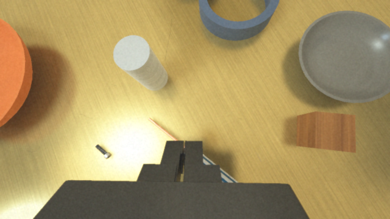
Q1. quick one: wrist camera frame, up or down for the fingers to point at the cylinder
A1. up

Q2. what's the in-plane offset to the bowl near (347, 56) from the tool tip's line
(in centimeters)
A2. right by 18.5, up by 6.9

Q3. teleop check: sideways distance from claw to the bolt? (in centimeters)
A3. left by 10.0

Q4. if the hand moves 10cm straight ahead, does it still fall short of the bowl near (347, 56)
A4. No

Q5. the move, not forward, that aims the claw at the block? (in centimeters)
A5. right by 13.1, up by 1.2

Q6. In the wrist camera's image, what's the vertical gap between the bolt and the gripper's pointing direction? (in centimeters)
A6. down by 3.3

